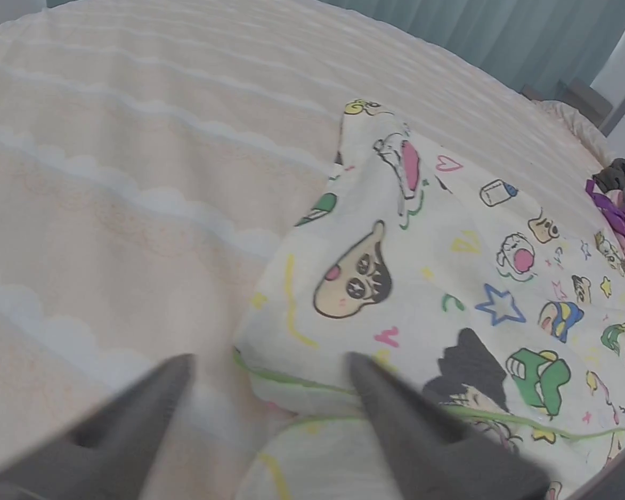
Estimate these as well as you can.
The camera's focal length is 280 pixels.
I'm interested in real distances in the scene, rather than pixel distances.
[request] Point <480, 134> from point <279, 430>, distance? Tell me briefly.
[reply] Roughly 40.1 centimetres.
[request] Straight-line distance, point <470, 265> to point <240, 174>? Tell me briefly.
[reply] Around 14.9 centimetres, point to point.
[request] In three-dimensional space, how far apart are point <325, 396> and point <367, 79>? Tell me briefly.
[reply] approx 34.6 centimetres
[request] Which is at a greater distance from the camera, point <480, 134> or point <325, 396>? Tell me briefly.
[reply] That would be point <480, 134>.
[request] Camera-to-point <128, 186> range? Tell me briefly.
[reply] Estimated at 11.8 centimetres.
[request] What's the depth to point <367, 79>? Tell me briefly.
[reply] The camera is 30.9 centimetres from point <367, 79>.
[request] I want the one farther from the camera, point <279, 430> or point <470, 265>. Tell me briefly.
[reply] Point <470, 265> lies farther out.
